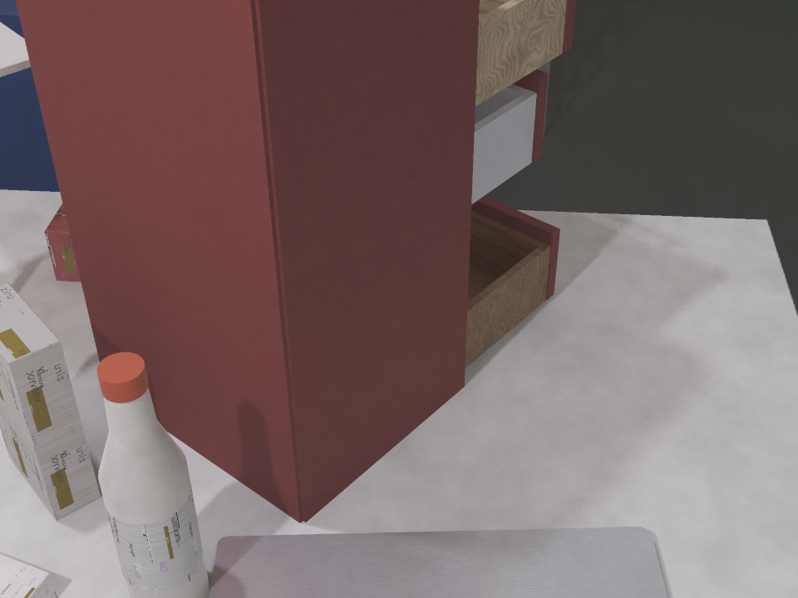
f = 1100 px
distance the spot at column 115, row 453 to the box at column 41, row 410: 0.137 m
the bottle at column 147, row 490 distance from viewpoint: 0.735 m
depth reading for the spot at column 115, row 453: 0.728 m
the box at column 41, row 410 z-depth: 0.836 m
